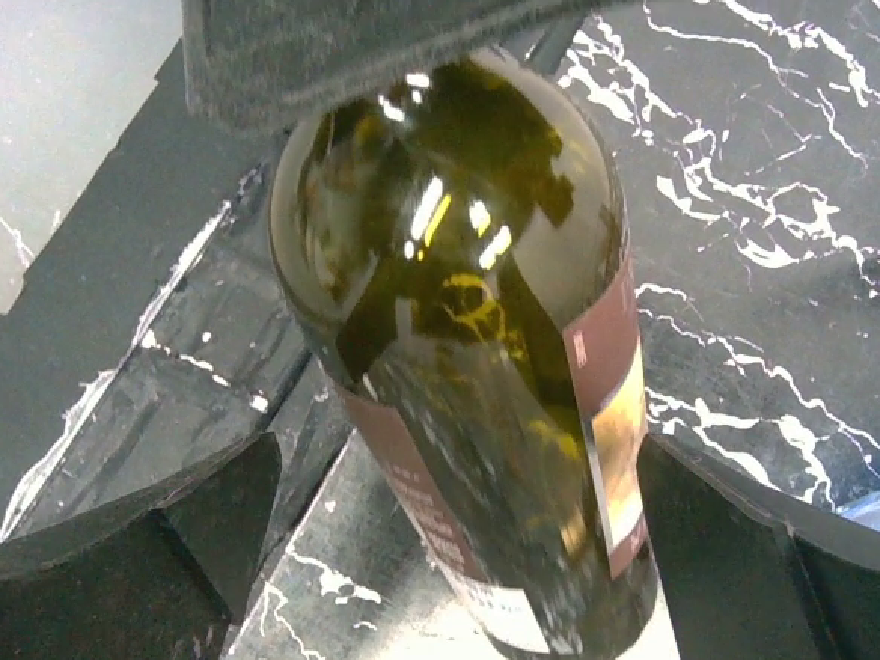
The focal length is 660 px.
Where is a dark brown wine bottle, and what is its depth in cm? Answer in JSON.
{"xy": [448, 232], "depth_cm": 10.8}
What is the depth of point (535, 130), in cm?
11.5
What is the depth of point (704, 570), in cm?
10.8
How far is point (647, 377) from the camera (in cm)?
30.6
